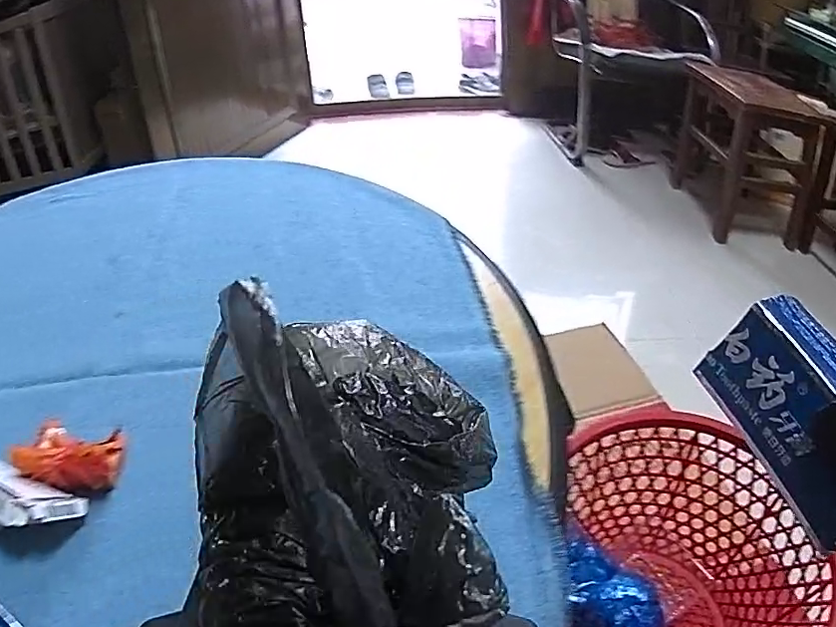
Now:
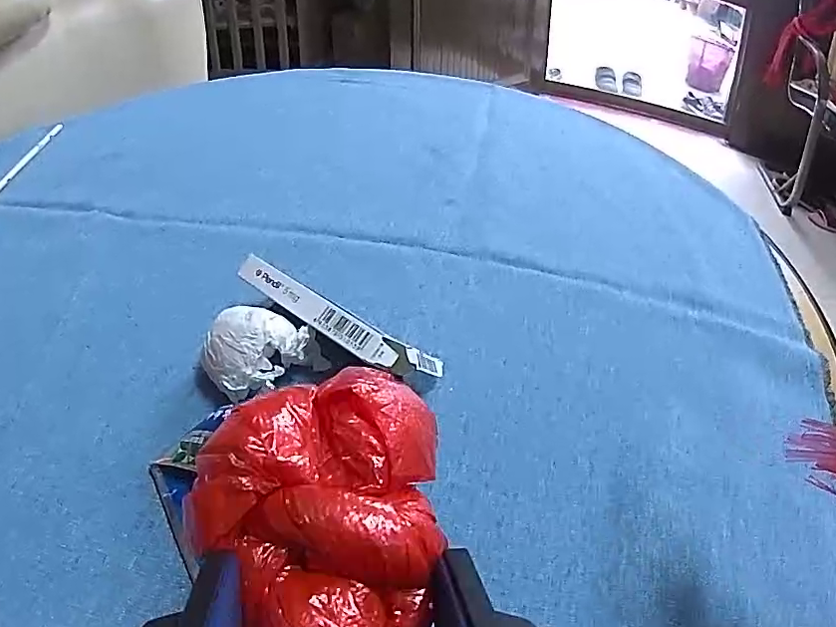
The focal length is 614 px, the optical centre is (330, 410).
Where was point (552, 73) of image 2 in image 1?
[322, 95]
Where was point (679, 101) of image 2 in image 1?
[455, 85]
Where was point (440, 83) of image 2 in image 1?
[143, 173]
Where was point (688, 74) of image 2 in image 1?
[462, 56]
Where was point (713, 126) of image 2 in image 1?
[492, 100]
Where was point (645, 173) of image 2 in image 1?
[328, 211]
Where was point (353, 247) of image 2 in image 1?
[33, 393]
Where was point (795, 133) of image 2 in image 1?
[572, 83]
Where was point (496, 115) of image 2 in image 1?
[185, 196]
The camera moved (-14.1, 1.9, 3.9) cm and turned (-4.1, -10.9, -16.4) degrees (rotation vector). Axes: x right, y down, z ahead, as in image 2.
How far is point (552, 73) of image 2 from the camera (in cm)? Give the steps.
Same point in image 1: (322, 95)
Lens distortion: too large to triangulate
Estimated depth ≈ 254.4 cm
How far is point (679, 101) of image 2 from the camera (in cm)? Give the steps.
Same point in image 1: (455, 85)
Lens distortion: too large to triangulate
Estimated depth ≈ 237.2 cm
